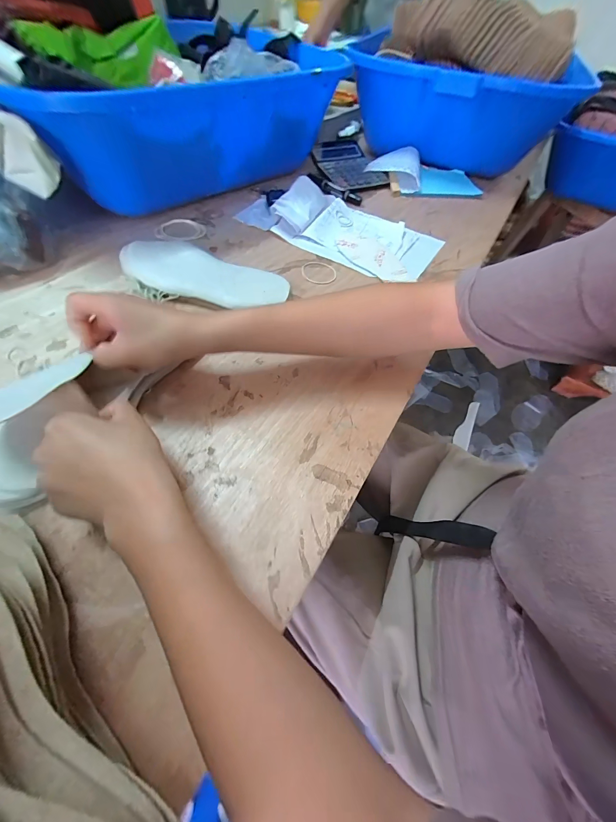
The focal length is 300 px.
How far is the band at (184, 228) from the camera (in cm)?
50.4
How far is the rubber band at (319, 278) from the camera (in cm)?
46.4
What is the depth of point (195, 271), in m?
0.41
